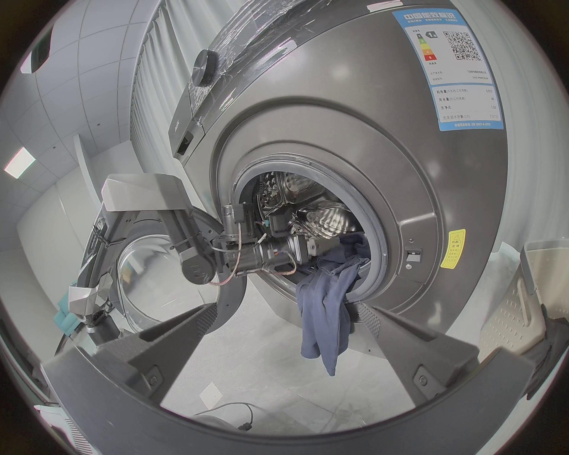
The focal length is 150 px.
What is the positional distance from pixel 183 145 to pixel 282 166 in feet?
0.94

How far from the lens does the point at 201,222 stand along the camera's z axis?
345 mm

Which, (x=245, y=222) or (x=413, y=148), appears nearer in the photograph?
(x=413, y=148)

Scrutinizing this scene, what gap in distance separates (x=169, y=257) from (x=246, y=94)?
39.0cm

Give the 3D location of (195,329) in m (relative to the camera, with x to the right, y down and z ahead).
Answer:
(-0.049, 0.056, 0.068)

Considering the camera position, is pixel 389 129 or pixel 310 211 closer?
pixel 389 129

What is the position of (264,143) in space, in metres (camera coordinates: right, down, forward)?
(-0.029, -0.116, 0.197)

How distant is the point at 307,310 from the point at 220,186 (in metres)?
0.33

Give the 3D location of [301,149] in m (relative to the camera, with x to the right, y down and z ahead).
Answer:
(0.019, -0.093, 0.173)

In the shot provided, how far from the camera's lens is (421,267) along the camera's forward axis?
0.497 feet

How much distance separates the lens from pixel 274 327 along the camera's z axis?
0.62 meters

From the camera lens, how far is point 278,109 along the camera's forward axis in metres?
0.15

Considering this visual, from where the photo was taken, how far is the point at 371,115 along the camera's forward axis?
10.4 centimetres

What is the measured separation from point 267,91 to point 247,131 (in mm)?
69

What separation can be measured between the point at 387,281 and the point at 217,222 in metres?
0.39

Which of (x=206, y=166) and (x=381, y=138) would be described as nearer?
(x=381, y=138)

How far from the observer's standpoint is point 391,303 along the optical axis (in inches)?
8.36

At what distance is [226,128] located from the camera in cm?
20.4

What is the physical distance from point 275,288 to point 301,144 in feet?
1.34

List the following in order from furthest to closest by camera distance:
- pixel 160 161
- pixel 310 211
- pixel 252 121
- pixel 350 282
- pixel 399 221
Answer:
pixel 160 161, pixel 310 211, pixel 350 282, pixel 252 121, pixel 399 221

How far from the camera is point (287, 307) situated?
495 millimetres

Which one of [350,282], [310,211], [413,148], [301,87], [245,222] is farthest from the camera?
[310,211]

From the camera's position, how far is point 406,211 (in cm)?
13.7
